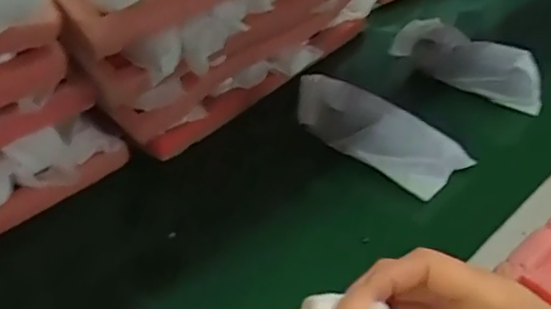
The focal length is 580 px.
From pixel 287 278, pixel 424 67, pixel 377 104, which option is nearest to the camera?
pixel 377 104

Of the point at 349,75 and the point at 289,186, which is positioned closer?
the point at 289,186

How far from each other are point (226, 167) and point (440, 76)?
31.7 cm

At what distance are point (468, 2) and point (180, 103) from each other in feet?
2.98

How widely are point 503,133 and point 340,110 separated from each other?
0.873 feet

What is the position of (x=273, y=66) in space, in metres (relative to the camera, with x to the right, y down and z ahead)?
(-0.003, -0.115, 0.759)

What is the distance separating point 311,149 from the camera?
2.287 ft

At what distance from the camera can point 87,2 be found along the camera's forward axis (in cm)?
51.3

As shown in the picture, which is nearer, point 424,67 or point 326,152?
point 326,152

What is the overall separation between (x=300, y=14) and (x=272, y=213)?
262mm

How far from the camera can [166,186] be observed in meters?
0.73

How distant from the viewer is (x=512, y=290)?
282 millimetres

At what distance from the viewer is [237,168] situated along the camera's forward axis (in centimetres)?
74.3

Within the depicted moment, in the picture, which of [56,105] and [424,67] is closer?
[56,105]

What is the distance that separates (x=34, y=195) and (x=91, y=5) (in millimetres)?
203

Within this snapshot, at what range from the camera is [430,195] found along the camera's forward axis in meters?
0.61

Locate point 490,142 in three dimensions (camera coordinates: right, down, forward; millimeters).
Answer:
(289, -16, 795)

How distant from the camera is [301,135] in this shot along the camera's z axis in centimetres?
69.8

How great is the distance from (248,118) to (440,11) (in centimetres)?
72.1

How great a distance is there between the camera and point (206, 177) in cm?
74.7

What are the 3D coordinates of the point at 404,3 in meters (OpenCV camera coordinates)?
(0.248, -0.292, 1.130)

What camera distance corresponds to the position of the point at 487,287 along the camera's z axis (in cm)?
28.1

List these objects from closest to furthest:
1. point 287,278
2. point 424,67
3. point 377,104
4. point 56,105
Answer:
point 56,105
point 377,104
point 287,278
point 424,67
